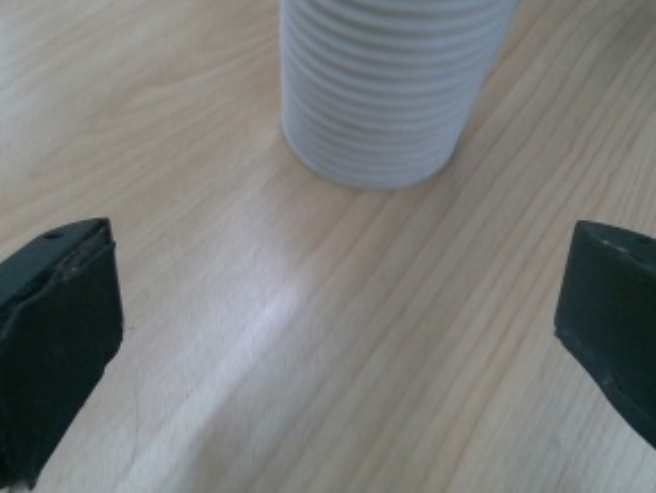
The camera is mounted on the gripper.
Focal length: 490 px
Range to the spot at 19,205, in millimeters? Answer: 175 mm
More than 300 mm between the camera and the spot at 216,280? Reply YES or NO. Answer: NO
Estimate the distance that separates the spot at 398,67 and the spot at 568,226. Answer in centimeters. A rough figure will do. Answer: 9 cm
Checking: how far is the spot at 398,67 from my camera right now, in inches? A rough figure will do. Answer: 5 in
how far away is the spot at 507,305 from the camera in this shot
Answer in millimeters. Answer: 168 mm
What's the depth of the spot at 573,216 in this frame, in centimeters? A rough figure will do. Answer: 19 cm
